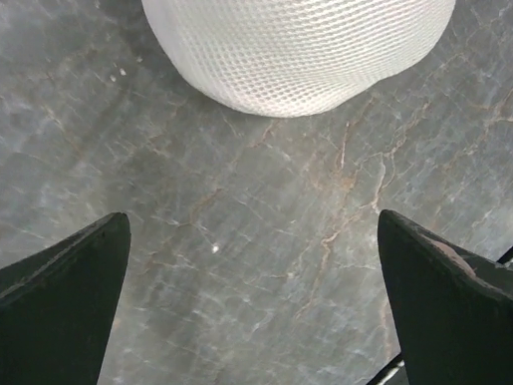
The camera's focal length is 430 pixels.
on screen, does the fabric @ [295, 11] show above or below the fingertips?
above
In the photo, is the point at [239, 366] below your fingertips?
yes
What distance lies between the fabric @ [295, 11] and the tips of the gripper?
~3.9 inches
